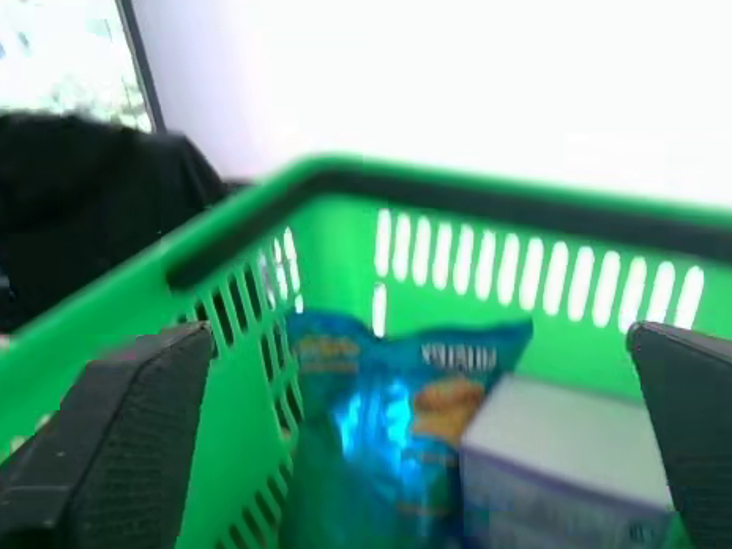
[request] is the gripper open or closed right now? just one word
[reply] open
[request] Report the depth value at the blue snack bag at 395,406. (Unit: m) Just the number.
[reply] 0.318
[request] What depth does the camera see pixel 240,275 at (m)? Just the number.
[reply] 0.319
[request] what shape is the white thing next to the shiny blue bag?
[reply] it's a rectangular box shape.
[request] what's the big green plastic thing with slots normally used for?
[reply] it's normally used for holding or carrying things.
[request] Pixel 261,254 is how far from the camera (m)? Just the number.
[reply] 0.331
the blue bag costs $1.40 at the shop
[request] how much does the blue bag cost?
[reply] the blue bag costs $1.40.
